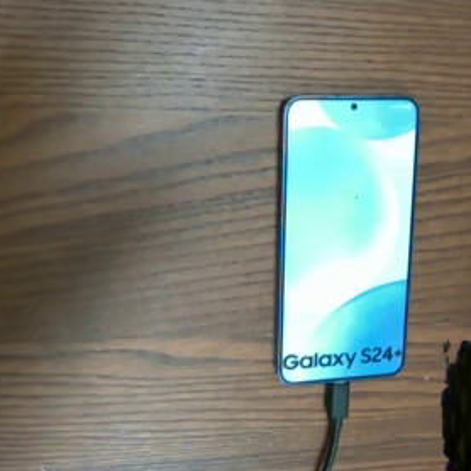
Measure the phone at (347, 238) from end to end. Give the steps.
Physical size ≈ 15.5 cm
Edges: (344, 378), (351, 97)
Apparent size = √((351 − 344)² + (378 − 97)²) = 281 px
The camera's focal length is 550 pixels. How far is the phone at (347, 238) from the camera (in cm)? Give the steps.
Distance from the camera = focal length × physical size ÷ apparent size = 550 × 15.5 ÷ 281 = 30.3 cm
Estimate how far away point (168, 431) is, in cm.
30.4
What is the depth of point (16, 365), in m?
0.28
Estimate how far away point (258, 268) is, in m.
0.30
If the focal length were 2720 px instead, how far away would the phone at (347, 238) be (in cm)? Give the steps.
Distance from the camera = focal length × physical size ÷ apparent size = 2720 × 15.5 ÷ 281 = 150.0 cm
